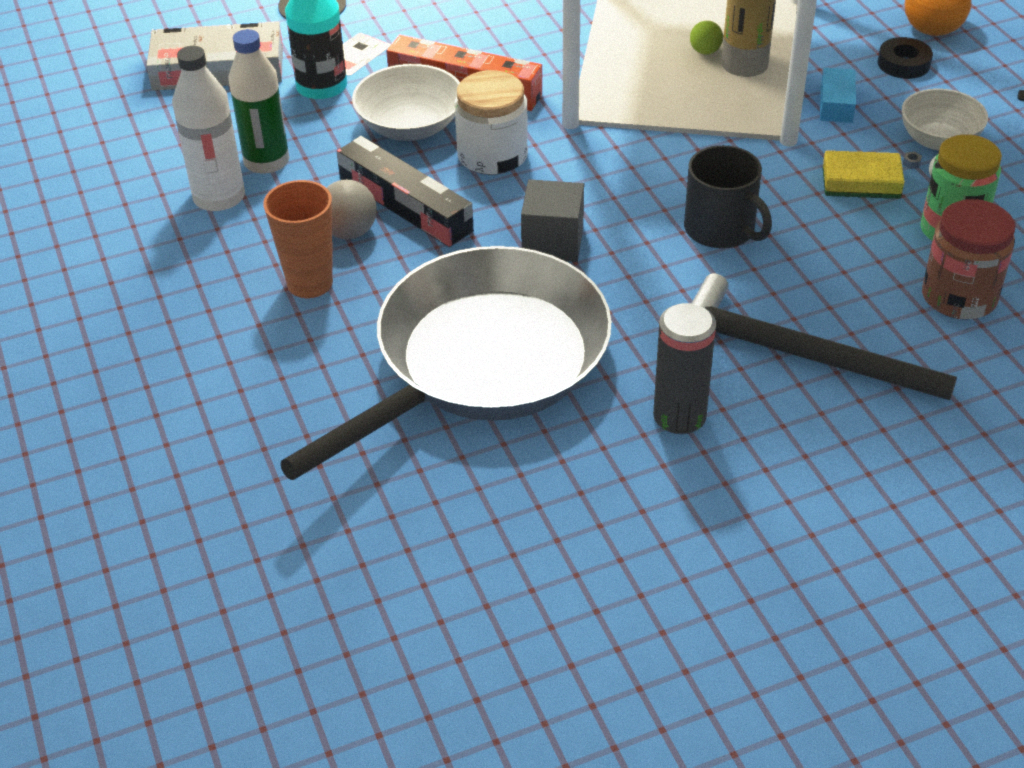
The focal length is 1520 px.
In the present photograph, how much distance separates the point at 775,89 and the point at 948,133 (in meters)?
0.219

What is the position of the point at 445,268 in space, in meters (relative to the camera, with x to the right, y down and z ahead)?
(-0.072, -0.124, 1.632)

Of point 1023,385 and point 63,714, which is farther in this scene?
point 1023,385

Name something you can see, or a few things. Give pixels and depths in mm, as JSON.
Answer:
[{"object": "jar", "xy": [969, 259], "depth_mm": 1546}, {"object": "cup", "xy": [303, 236], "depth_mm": 1581}]

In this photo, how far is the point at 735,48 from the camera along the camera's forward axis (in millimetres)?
1898

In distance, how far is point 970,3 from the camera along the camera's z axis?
6.412 ft

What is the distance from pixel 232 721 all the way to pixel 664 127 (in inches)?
36.51

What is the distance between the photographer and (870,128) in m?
1.851

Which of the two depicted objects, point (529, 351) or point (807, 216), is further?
point (807, 216)

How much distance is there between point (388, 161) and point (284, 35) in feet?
1.233

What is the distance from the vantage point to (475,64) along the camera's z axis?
6.179 ft

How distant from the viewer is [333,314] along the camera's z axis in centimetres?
163.5

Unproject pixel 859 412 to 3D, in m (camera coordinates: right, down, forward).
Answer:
(0.348, 0.029, 1.518)

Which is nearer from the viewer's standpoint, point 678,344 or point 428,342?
point 678,344

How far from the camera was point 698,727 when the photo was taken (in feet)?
4.160

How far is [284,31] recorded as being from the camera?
203.0 centimetres

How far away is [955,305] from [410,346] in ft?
1.881

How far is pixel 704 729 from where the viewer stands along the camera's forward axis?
1266 millimetres
